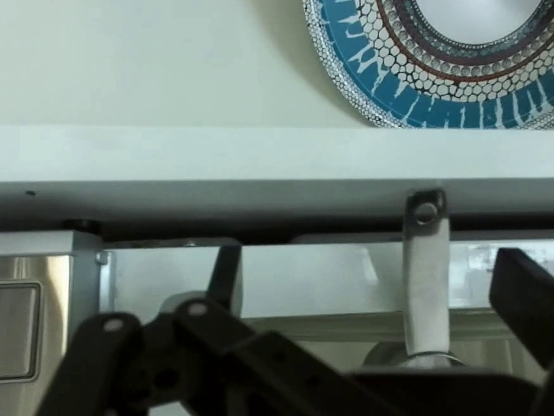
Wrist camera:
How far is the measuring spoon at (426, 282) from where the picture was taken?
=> 179 millimeters
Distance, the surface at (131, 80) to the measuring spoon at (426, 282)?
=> 474 millimeters
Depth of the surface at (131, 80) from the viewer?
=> 552 millimeters
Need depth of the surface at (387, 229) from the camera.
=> 248 millimeters
